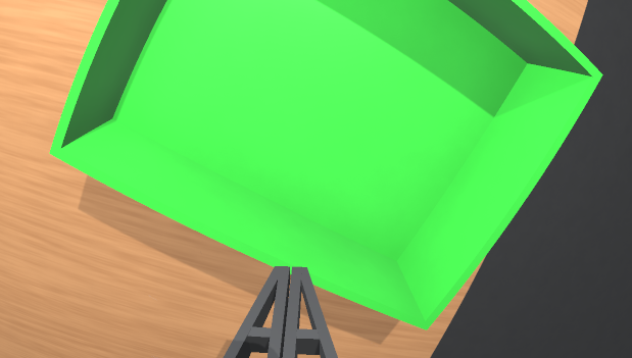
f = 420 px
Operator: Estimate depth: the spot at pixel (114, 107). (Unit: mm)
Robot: about 279 millimeters
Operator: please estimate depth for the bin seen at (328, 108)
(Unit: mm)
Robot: about 297 millimeters
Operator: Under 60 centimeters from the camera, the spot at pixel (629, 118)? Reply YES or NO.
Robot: NO
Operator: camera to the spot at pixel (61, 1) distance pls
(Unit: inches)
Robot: about 10.1 inches
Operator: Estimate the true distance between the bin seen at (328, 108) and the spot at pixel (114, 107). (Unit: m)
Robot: about 0.157 meters
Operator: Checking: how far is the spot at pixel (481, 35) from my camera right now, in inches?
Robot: about 11.2 inches
